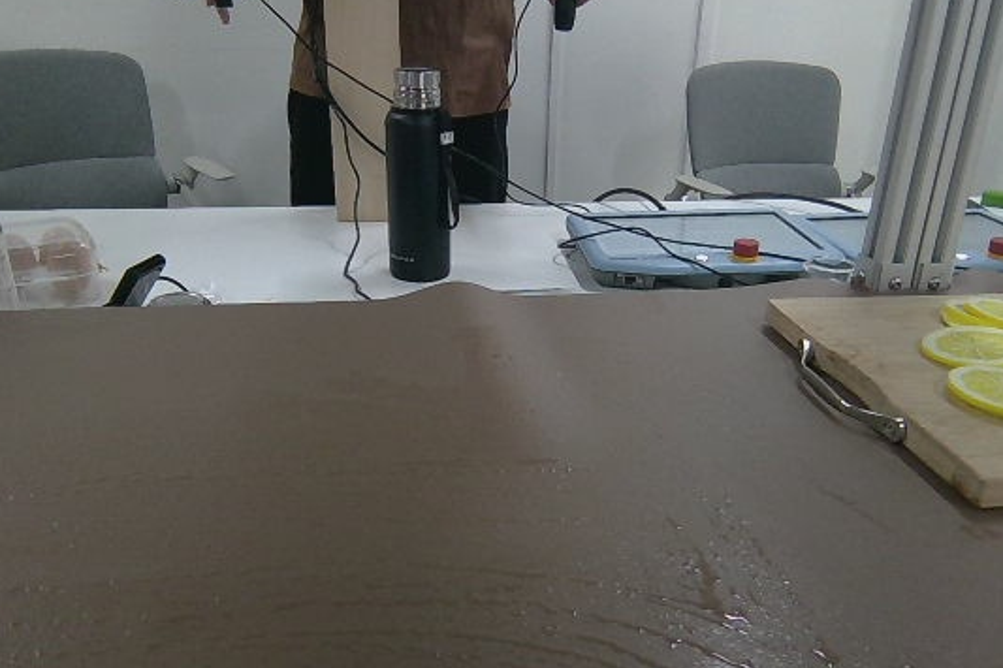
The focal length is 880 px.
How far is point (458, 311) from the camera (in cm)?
61.2
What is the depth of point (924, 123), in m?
0.618
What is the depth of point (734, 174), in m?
2.206
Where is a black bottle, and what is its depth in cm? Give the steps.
Position in the image: (418, 123)
Edges: (388, 174), (446, 174)
Apparent size = 446 − 388 = 58 px
Actual size ≈ 6.4 cm
Distance = focal length × actual size / apparent size = 880 × 6.4 / 58 = 97.1 cm
